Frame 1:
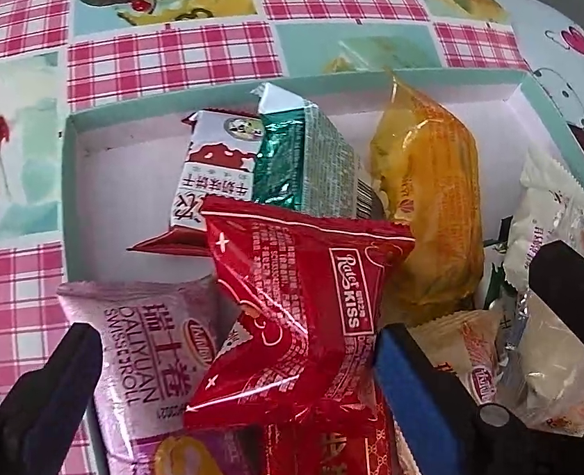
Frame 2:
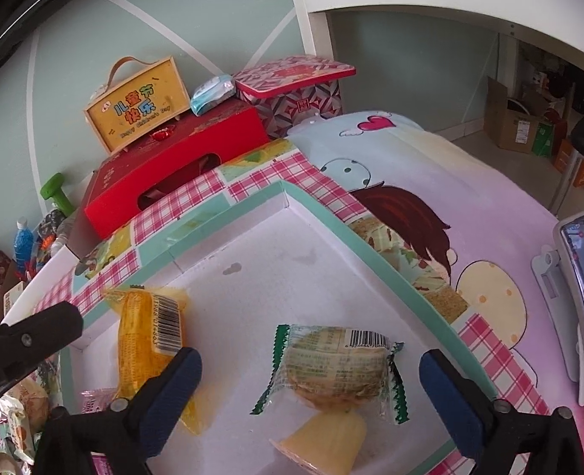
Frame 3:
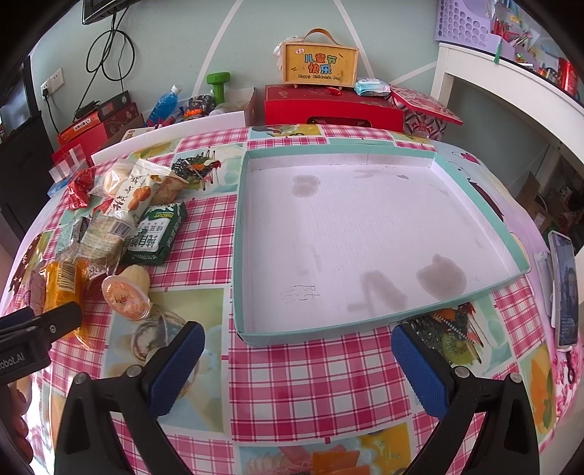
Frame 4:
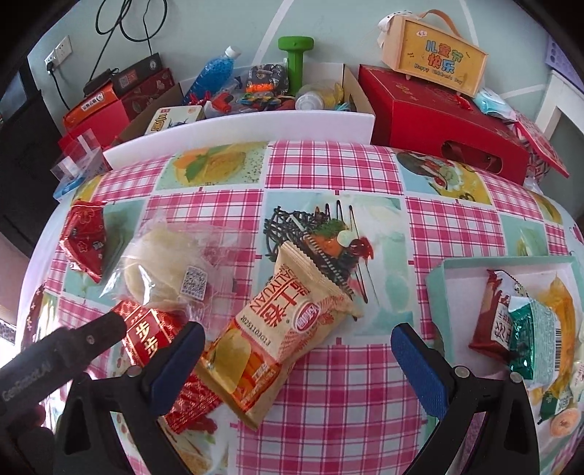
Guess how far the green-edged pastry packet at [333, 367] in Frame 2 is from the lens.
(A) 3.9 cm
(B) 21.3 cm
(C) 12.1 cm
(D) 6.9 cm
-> (C)
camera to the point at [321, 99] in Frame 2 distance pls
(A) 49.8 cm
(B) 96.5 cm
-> (A)
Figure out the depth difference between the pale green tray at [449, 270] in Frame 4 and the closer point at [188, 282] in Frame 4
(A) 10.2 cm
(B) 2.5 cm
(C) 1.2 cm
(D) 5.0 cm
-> (B)
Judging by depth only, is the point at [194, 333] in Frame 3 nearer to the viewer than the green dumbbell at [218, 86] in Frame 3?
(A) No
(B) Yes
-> (B)
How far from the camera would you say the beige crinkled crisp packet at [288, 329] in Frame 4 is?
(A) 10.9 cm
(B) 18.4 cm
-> (A)
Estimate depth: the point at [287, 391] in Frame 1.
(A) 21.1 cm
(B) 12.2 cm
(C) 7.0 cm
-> (B)
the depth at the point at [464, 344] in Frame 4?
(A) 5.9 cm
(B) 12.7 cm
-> (B)
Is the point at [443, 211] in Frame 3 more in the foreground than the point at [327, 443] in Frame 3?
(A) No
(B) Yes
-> (A)
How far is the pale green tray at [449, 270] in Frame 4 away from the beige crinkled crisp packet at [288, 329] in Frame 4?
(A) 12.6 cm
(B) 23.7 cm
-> (A)
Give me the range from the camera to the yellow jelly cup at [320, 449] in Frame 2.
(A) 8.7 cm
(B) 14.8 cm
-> (A)
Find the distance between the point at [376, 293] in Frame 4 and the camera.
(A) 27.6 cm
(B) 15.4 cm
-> (B)
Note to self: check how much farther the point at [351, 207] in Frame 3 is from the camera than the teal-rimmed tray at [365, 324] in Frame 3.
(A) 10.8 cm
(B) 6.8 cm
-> (A)
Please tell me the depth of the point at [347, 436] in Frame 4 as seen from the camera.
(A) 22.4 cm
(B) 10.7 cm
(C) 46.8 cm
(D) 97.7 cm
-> (B)
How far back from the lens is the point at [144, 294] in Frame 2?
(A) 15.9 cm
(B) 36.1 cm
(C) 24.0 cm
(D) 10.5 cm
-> (A)
